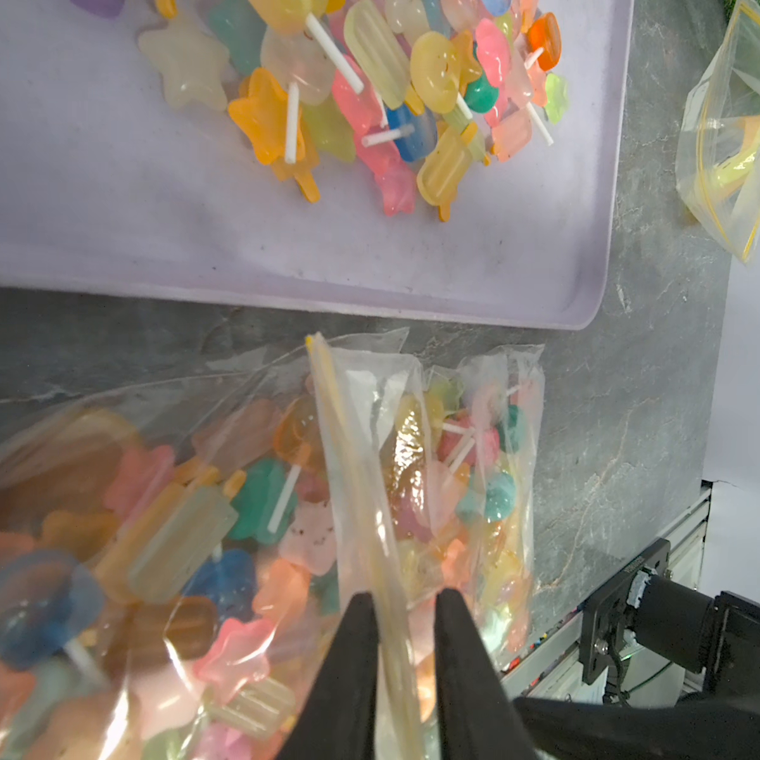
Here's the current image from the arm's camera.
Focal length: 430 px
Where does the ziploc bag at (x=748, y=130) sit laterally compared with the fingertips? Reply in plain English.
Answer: Compared with the fingertips, the ziploc bag at (x=748, y=130) sits off to the side by 26.8 centimeters right.
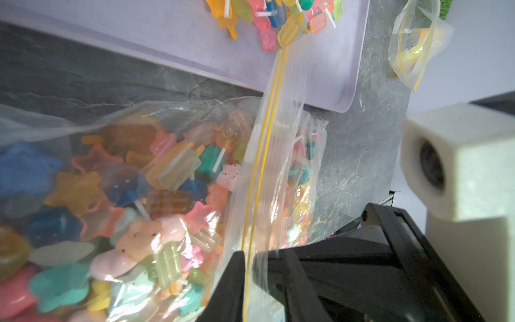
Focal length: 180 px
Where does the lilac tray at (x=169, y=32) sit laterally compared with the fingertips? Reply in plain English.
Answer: Compared with the fingertips, the lilac tray at (x=169, y=32) sits off to the side by 5.6 centimeters left.
